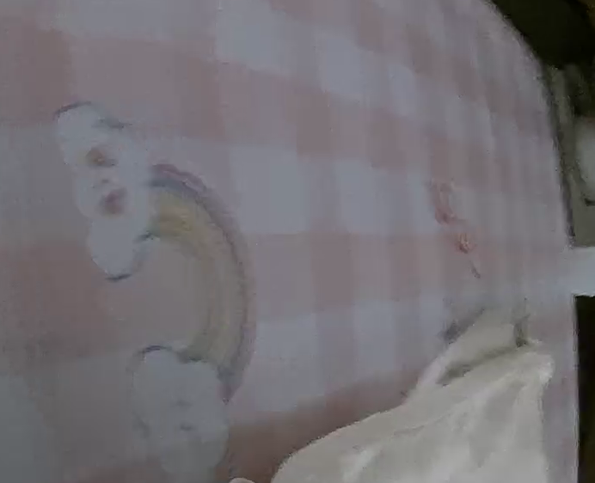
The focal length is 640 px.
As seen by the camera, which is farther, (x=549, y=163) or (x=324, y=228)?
(x=549, y=163)

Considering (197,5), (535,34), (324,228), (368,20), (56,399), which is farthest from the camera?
(535,34)

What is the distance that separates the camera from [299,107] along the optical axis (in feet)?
0.715

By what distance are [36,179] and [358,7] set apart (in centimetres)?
17.6

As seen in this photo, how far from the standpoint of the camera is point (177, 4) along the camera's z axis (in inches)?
6.97

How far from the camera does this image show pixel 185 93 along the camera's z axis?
175 millimetres

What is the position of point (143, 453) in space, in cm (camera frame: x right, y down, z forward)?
(-3.7, 5.0, 14.5)

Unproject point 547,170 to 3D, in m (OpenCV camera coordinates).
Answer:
(0.193, -0.062, 0.476)

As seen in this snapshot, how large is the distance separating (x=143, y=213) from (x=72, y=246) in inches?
0.90

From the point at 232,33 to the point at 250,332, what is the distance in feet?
0.307

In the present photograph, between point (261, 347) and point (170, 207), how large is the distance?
5.0 centimetres

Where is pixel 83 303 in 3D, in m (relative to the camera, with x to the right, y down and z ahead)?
(-0.048, 0.013, 0.139)

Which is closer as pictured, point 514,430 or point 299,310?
point 299,310

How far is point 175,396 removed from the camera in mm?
157

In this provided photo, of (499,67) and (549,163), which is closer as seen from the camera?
(499,67)

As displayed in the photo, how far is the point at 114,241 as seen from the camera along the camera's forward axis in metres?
0.149

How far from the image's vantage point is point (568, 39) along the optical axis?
496mm

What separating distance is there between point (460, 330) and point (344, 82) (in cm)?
13.2

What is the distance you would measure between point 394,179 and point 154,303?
0.455ft

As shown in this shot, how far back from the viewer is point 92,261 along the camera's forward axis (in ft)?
0.469

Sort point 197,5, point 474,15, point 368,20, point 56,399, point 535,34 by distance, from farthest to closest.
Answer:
point 535,34 > point 474,15 > point 368,20 > point 197,5 > point 56,399

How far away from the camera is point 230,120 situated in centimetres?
18.9

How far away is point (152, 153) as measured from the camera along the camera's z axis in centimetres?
16.3
